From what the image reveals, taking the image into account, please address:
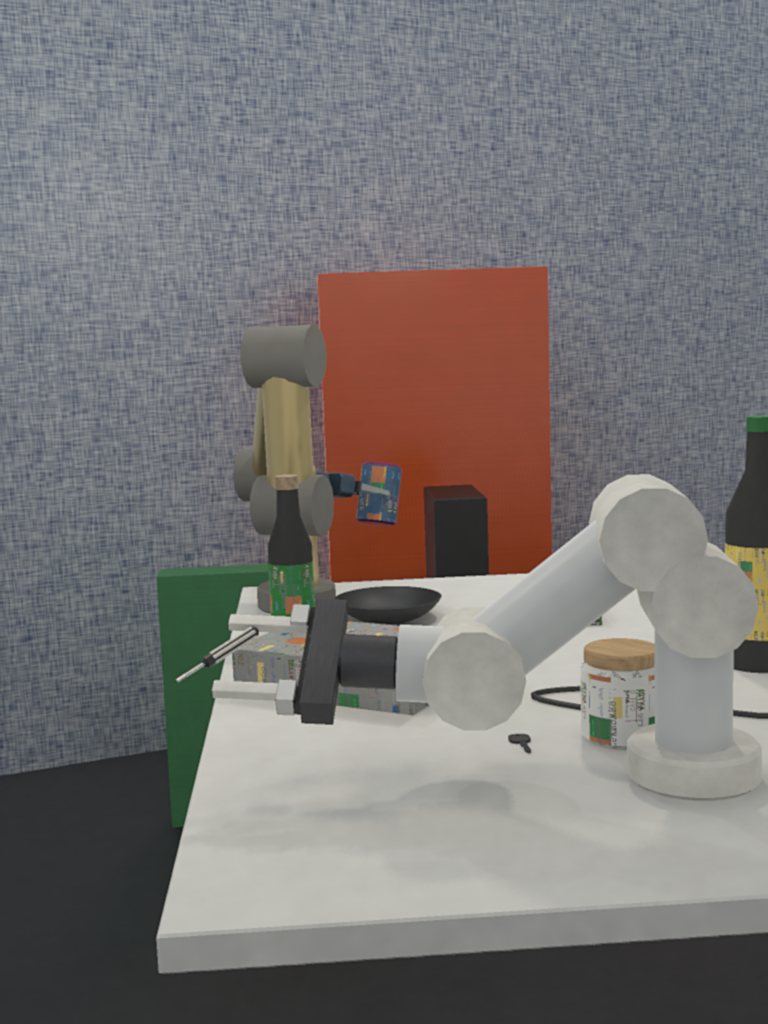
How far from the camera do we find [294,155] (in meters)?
3.82

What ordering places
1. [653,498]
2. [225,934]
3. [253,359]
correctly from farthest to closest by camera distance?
[253,359] > [653,498] > [225,934]

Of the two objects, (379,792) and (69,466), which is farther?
(69,466)

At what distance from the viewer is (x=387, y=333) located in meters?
3.60

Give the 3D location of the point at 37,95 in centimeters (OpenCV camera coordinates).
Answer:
(-102.2, -122.8, 351.3)

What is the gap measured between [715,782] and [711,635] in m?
0.13

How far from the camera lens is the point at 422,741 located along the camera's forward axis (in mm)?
1215

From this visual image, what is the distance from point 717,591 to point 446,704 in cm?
25.4

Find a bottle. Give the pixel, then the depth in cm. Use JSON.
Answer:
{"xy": [289, 552], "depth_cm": 156.9}

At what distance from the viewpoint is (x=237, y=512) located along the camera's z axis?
3.90 meters

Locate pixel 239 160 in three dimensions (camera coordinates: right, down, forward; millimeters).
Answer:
(-456, -1109, 3758)

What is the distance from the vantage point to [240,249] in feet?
12.45

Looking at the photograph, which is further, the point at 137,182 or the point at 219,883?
the point at 137,182

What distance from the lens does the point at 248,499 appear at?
2.06 m

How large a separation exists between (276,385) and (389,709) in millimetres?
627

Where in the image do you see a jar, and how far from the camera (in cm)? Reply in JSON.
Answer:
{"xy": [617, 690], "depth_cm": 115.6}

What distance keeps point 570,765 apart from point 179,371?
284.5 cm

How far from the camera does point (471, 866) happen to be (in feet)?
3.04

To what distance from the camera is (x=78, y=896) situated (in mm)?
2880
